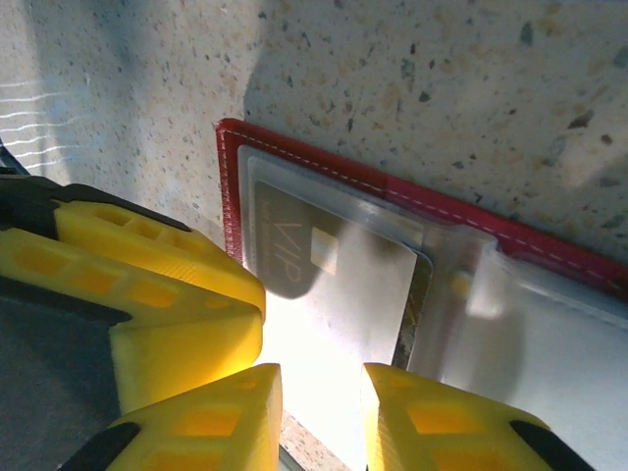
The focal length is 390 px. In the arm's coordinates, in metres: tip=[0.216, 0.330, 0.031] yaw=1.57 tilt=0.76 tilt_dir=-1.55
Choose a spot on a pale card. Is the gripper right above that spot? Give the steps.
Pale card: at (334, 285)
Spot straight below the gripper: (363, 346)
Error right in the picture ≈ -0.011 m
Error up in the picture ≈ 0.016 m
Picture right, in the arm's axes = (cos(yaw), sin(yaw)) = (cos(1.57), sin(1.57)) = (0.001, 1.000)
Picture up, in the arm's axes = (-sin(yaw), cos(yaw)) = (-1.000, 0.001)
Move = error right × picture right + error up × picture up = -0.011 × (0.001, 1.000) + 0.016 × (-1.000, 0.001) = (-0.016, -0.011) m
Target = tip + move = (0.216, 0.330) + (-0.016, -0.011) = (0.200, 0.319) m
Length of the move = √((-0.016)² + (-0.011)²) = 0.019 m
Lined up (within 0.02 m)? 0.019 < 0.02, so yes
